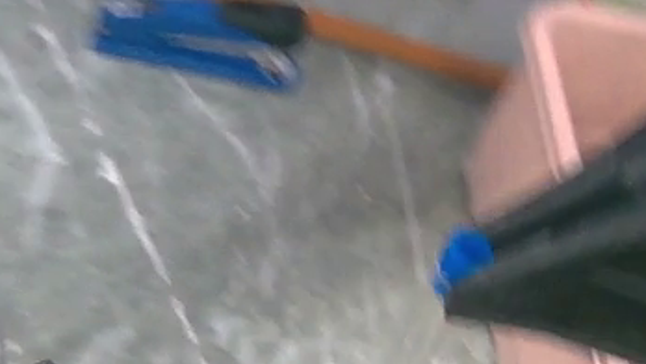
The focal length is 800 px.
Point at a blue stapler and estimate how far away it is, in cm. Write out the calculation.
Pixel: (223, 38)
Edge pixels: (96, 15), (294, 48)
Apparent size = sqrt((294 - 96)**2 + (48 - 15)**2) = 201 px
True size ~ 13.8 cm
Distance from the camera = focal length * true size / apparent size = 800 * 13.8 / 201 = 54.9 cm
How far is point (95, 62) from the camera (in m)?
0.565
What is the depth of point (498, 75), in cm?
63.2
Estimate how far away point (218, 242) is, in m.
0.528
